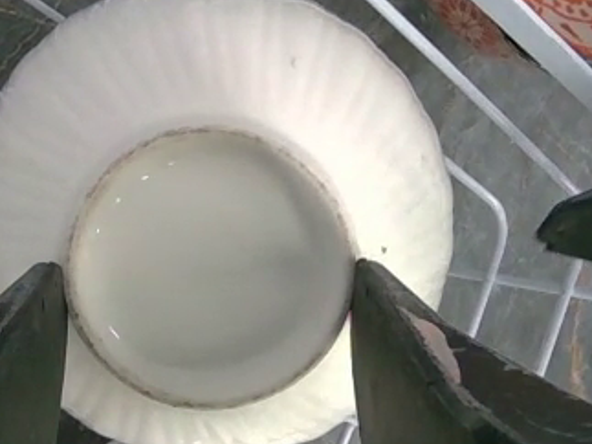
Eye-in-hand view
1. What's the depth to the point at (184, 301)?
14 centimetres.
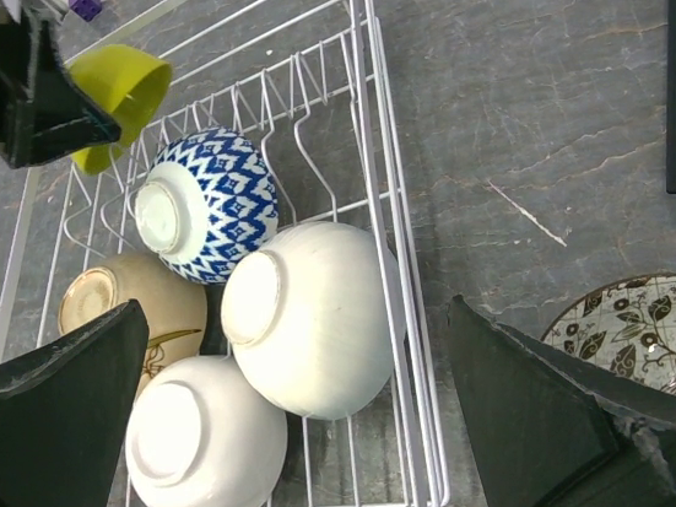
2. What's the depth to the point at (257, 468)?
31 centimetres.
